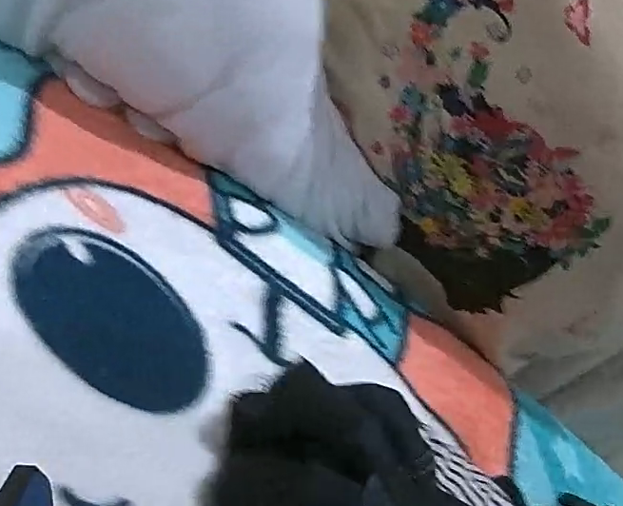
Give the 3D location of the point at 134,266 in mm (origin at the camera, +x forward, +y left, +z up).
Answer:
(277, 86, -6)

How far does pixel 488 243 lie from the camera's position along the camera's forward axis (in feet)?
1.235

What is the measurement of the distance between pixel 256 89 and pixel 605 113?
205 millimetres

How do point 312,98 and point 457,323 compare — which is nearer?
point 312,98

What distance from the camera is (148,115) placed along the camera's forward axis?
35.2 centimetres

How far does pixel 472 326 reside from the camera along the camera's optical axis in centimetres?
44.0

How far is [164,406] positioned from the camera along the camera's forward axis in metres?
0.228

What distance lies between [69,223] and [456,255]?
0.252m

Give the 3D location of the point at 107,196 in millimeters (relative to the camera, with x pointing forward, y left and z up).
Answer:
(301, 109, 32)

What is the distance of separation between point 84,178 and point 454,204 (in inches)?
8.92

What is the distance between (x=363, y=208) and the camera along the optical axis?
0.399 meters

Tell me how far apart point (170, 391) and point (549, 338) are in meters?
0.319

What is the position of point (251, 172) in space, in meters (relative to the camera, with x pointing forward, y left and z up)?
(0.372, 0.037, 0.052)

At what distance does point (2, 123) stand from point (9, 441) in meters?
0.192

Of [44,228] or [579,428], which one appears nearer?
[44,228]

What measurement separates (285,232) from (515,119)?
0.548 feet

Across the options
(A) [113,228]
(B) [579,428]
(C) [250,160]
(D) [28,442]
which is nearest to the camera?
(D) [28,442]

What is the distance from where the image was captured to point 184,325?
0.892ft

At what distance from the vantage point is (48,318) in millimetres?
218

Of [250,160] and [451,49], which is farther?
[250,160]

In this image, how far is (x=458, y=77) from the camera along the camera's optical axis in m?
0.327

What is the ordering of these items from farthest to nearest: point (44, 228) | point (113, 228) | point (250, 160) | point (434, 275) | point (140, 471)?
point (434, 275) → point (250, 160) → point (113, 228) → point (44, 228) → point (140, 471)

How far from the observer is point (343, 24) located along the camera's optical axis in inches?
14.44
